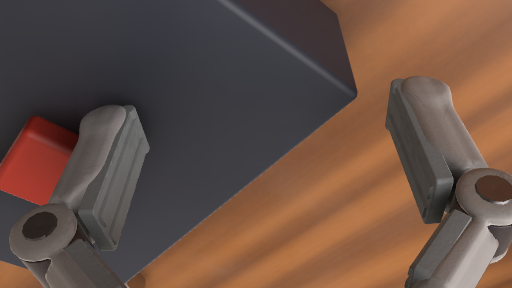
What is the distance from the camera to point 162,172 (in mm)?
138

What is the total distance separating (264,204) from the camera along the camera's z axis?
219 millimetres

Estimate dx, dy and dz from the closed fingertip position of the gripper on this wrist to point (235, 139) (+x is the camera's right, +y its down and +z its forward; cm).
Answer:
(-0.7, 0.6, 0.9)

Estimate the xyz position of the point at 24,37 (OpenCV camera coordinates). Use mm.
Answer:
(-53, -24, 105)

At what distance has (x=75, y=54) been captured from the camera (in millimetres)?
108

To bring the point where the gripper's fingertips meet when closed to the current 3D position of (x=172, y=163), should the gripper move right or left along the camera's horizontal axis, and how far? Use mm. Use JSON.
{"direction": "left", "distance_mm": 26}

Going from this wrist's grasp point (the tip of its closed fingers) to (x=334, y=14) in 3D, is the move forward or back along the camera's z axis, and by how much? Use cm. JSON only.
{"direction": "forward", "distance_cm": 2.4}

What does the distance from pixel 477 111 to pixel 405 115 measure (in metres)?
0.089

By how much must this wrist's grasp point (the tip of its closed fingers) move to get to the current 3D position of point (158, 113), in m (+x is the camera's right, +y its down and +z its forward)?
(-0.027, -0.001, 0.002)

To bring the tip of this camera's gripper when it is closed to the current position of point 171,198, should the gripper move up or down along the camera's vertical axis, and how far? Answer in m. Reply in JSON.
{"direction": "down", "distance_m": 0.025}

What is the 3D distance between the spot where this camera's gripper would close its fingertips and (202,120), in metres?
0.016

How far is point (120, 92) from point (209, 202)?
4.9 cm

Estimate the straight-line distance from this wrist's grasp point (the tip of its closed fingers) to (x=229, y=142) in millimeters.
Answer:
15

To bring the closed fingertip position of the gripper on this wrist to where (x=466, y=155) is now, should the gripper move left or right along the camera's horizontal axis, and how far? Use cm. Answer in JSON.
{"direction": "right", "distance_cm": 4.2}

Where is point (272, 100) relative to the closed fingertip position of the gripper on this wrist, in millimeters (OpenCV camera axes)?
(3, -4, -1)

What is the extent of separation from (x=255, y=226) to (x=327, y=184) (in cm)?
4.6

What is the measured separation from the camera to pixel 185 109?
0.396 ft

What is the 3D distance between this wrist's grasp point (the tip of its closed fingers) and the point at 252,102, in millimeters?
4

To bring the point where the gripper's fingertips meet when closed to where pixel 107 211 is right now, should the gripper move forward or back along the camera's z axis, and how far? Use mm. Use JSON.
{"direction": "back", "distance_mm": 22}

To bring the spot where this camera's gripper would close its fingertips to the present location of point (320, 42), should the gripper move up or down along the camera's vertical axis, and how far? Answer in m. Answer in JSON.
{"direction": "up", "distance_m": 0.020}
